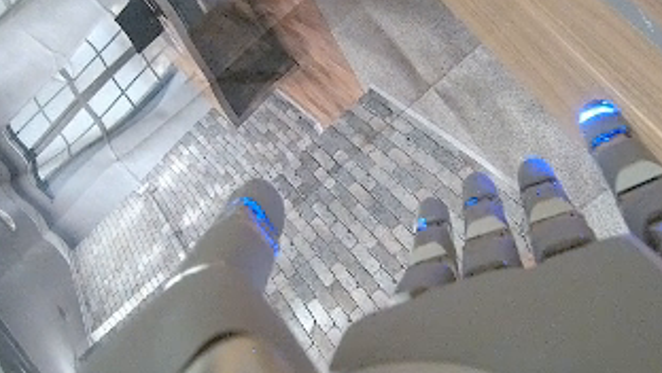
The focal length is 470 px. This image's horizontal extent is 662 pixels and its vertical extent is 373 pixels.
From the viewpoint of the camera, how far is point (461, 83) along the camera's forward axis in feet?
1.883

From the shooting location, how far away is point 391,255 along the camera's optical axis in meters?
0.599

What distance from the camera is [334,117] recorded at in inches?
24.70

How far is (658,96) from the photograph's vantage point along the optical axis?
30.7 centimetres

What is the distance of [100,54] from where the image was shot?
30.16 inches

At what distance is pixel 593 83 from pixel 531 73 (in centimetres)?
11.3

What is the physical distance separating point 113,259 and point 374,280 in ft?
1.294

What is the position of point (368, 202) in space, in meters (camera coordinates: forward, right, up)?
(0.611, 0.050, -0.018)

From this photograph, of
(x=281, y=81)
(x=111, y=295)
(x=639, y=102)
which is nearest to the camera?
(x=639, y=102)

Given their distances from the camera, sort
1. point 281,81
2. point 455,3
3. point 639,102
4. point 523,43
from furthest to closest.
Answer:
point 281,81
point 455,3
point 523,43
point 639,102

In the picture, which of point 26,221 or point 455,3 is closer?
point 455,3

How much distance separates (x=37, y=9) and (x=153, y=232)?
0.400 meters

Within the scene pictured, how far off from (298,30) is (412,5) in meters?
0.163

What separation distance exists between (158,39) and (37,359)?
477 millimetres

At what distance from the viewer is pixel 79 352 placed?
730mm

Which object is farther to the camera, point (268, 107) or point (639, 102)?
point (268, 107)

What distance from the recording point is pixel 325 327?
0.619 metres

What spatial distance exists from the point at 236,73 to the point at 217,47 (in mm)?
53

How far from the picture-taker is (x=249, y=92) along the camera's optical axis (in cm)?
66.2

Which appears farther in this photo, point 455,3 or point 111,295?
point 111,295

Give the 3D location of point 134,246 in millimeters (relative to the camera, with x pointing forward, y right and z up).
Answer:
(715, -284, -79)

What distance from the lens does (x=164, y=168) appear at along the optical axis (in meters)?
0.702

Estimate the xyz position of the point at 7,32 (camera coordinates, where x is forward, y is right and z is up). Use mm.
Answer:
(803, -534, 237)
